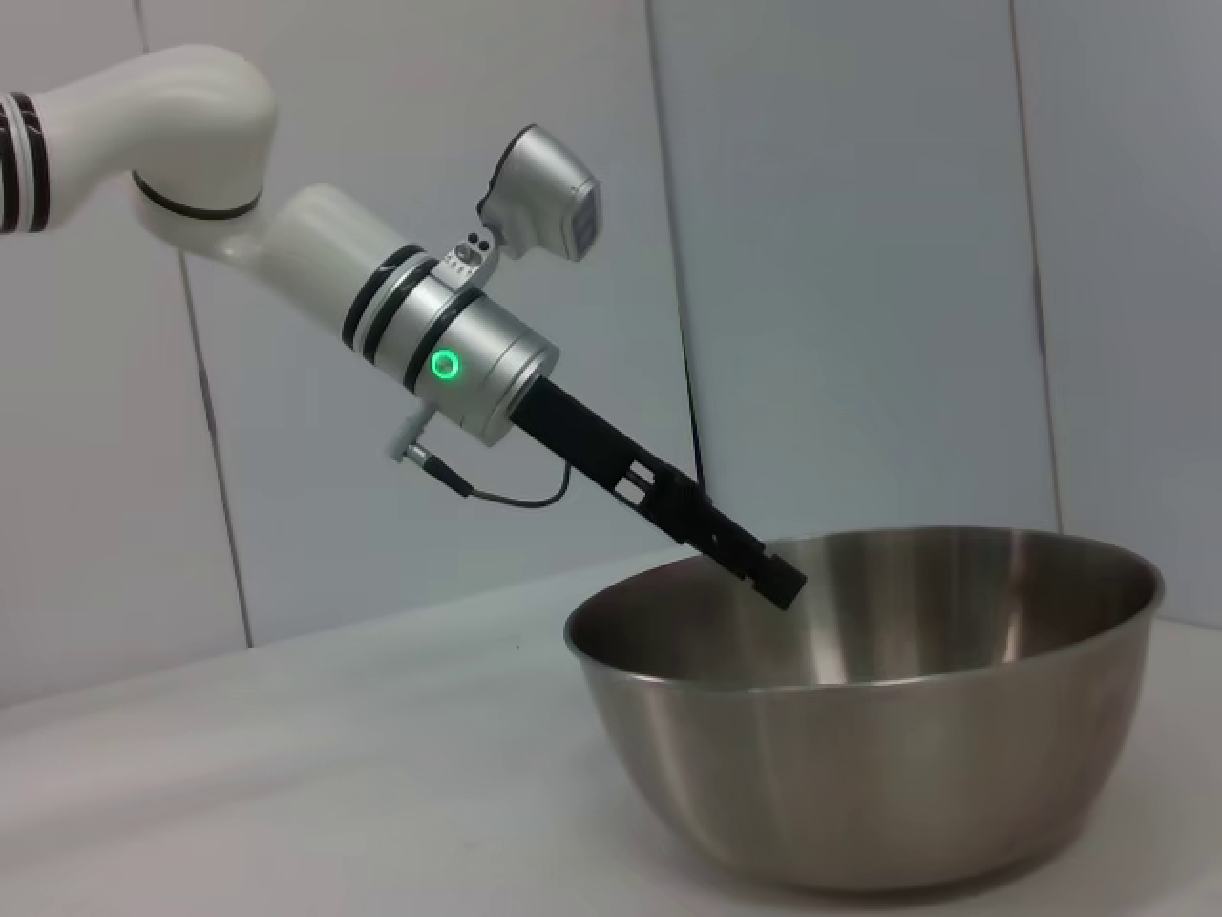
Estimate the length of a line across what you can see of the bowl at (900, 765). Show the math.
Real size ≈ 18.2 cm
Opposite edges: (606, 728), (1139, 694)
Apparent size = √((1139 − 606)² + (728 − 694)²) = 534 px
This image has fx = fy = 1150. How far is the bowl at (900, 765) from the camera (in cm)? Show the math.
Depth = focal length × real size ÷ apparent size = 1150 × 18.2 ÷ 534 = 39.2 cm
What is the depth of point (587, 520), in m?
1.000
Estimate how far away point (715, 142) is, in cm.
96.7
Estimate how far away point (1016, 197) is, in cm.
70.3
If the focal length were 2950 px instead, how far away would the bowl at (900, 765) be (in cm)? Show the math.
Depth = focal length × real size ÷ apparent size = 2950 × 18.2 ÷ 534 = 100.5 cm
